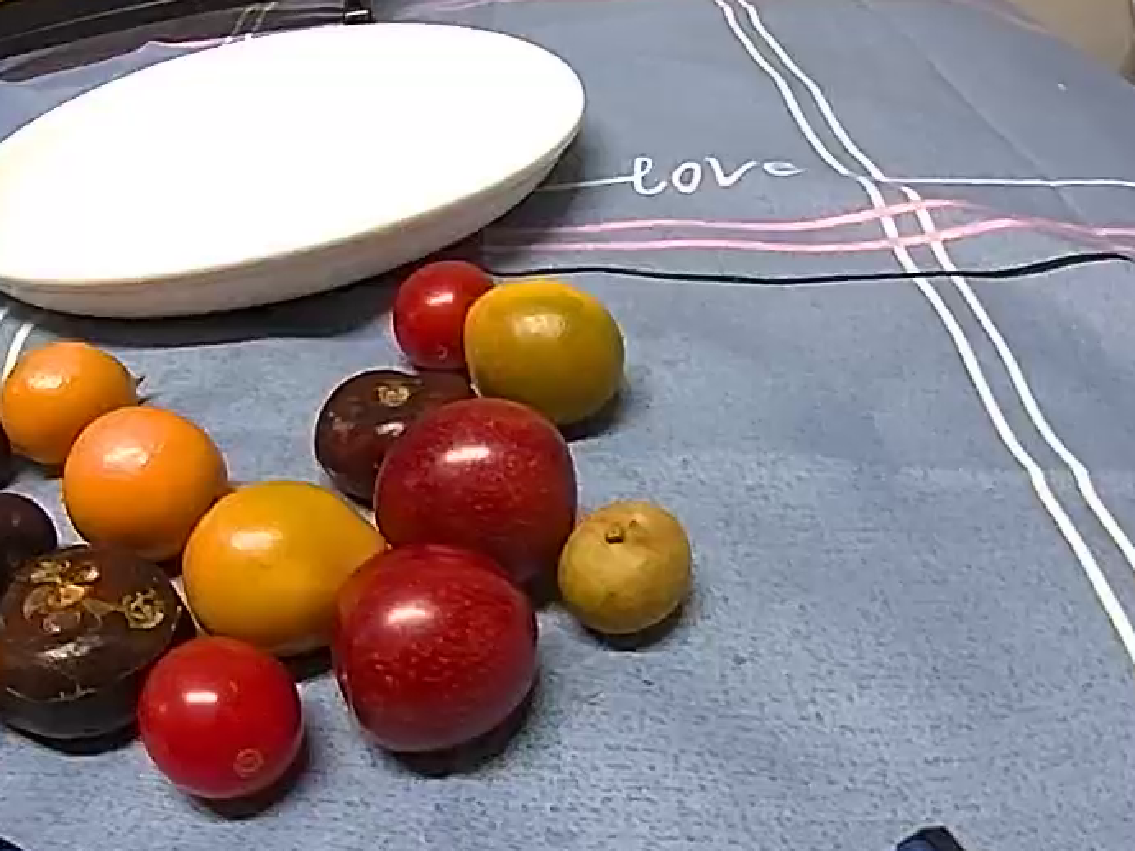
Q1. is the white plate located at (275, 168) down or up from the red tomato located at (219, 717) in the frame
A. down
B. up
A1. B.

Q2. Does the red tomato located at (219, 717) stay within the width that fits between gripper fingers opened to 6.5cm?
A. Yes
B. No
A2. A.

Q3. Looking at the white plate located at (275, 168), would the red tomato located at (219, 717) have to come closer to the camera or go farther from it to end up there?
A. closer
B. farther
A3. B.

